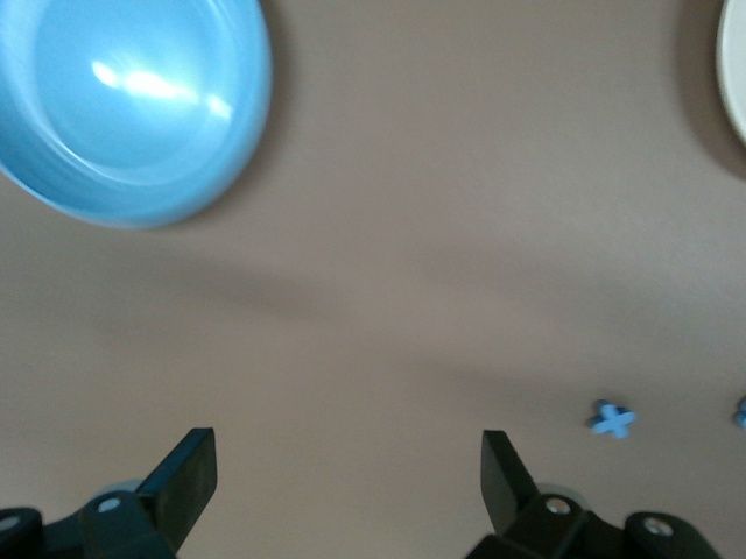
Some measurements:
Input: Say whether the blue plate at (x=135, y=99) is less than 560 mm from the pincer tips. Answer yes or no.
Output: Yes.
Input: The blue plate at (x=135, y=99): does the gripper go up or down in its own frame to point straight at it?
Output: Up.
